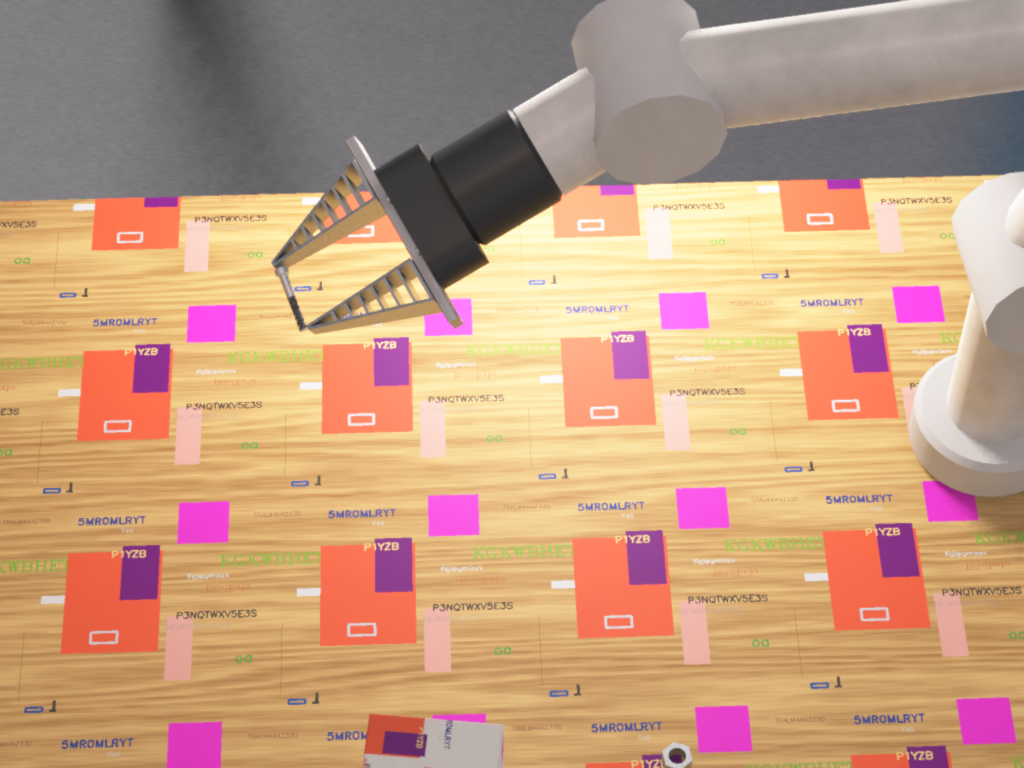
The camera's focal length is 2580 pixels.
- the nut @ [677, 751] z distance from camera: 5.0 ft
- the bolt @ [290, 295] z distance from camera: 4.7 ft
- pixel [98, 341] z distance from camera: 5.6 ft
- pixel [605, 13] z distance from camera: 4.6 ft
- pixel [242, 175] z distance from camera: 9.7 ft
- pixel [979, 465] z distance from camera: 5.3 ft
